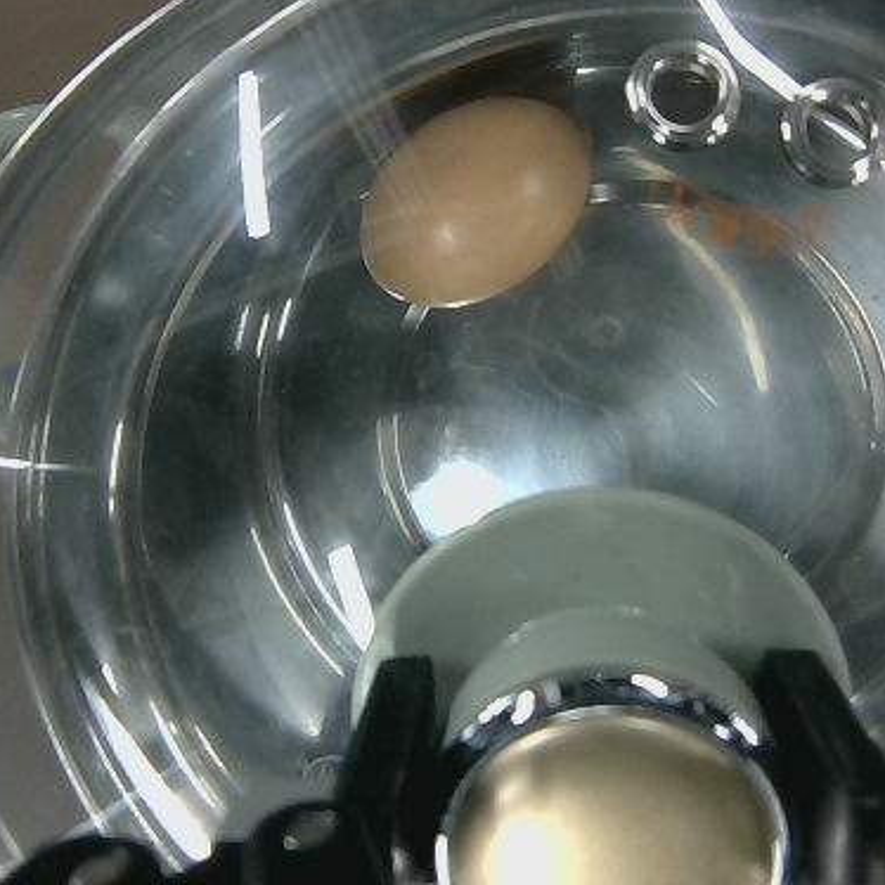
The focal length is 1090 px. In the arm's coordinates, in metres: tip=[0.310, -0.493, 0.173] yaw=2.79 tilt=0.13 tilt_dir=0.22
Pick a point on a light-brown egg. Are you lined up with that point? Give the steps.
Light-brown egg: at (474, 204)
Going straight down, the gripper lands at: (597, 721)
Error right in the picture ~ -0.031 m
Error up in the picture ~ 0.070 m
Picture right, in the arm's axes = (cos(yaw), sin(yaw)) = (cos(2.79), sin(2.79)) = (-0.939, 0.344)
Picture up, in the arm's axes = (-sin(yaw), cos(yaw)) = (-0.344, -0.939)
Move = error right * picture right + error up * picture up = -0.031 * (-0.939, 0.344) + 0.070 * (-0.344, -0.939) = (0.005, -0.076) m
Goal = tip + move = (0.310, -0.493) + (0.005, -0.076) = (0.315, -0.569) m
Length of the move = sqrt(0.005**2 + (-0.076)**2) = 0.076 m
Lined up (within 0.02 m)? 0.076 >= 0.02, so no
